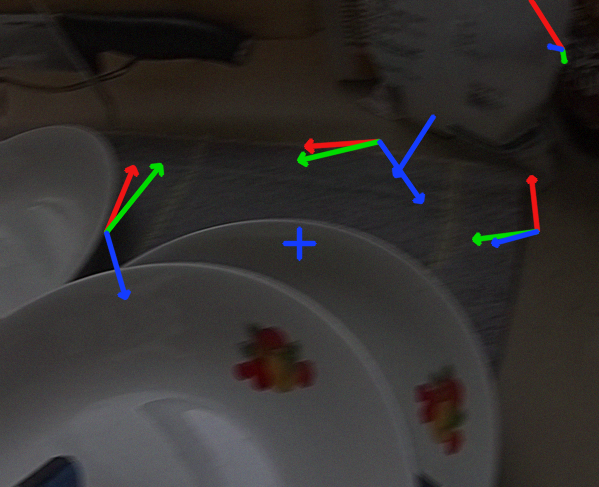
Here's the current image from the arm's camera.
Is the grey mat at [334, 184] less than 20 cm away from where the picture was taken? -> no
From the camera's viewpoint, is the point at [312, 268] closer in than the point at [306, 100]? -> yes
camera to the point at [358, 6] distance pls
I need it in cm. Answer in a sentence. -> From the viewpoint of this photo, the point at [358, 6] is 31.3 cm away.
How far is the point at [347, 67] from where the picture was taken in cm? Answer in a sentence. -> In this image, the depth of the point at [347, 67] is roughly 34.3 cm.
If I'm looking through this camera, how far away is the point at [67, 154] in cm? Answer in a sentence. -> From where the picture was taken, the point at [67, 154] is about 33.1 cm away.
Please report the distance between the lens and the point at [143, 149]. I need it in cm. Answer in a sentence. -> The distance between the lens and the point at [143, 149] is 35.5 cm.
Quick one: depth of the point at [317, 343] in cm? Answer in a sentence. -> The point at [317, 343] appears at a camera distance of 14.8 cm.
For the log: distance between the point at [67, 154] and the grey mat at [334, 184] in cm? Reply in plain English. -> Straight-line distance, the point at [67, 154] to the grey mat at [334, 184]: 15.8 cm.
